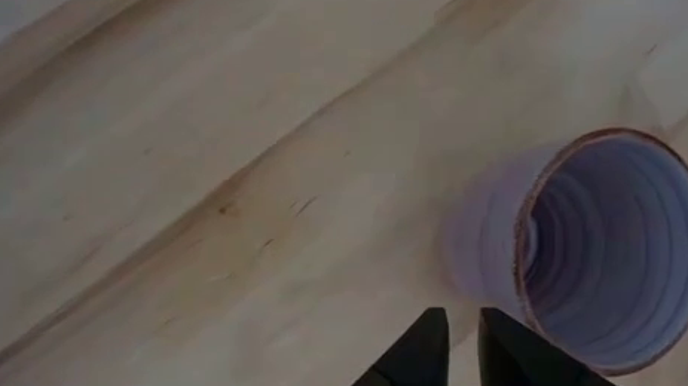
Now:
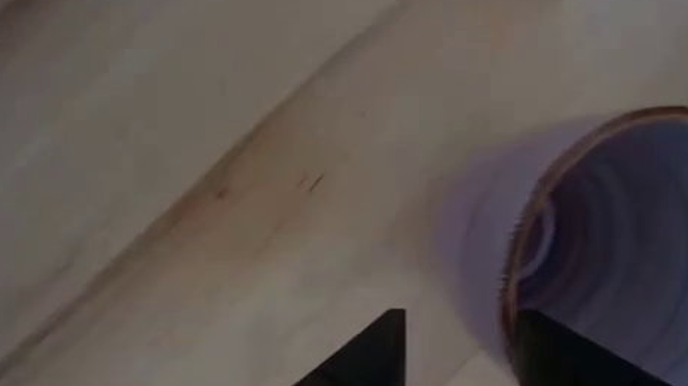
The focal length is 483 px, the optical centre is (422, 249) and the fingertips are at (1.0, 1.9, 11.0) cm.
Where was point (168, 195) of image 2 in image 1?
[178, 208]
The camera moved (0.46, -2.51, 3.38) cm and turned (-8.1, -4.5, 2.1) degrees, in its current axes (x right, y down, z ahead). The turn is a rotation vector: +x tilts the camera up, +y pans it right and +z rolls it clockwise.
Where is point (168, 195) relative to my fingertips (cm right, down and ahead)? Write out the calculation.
Same point in image 1: (178, 208)
Lens distortion: small
Corrected for the turn = (178, 208) rotated by (8.1, 4.5, -2.1) degrees = (217, 149)
Shift in x = 217 - 168 = 49 px
Pixels from centre = 217 - 422 = -205 px
Depth = (focal length * move right - pixels from centre * move ahead) / shift = (483 * 0.46 - (-205) * 3.38) / 49 = (222.18 - (-692.9)) / 49 = 915.08 / 49 = 18.7 cm
Right of the camera = (x - centre x) * depth / focal length = (168 - 422) * 18.7 / 483 = -9.8 cm
Down from the camera = (y - centre y) * depth / focal length = (195 - 249) * 18.7 / 483 = -2.1 cm
Offset = (right, down, depth) - fingertips = (-9.8, -2.1, 18.7) - (1.0, 1.9, 11.0) = (-10.8, -4.0, 7.7) cm
Would closing now pinch that exact spot? no
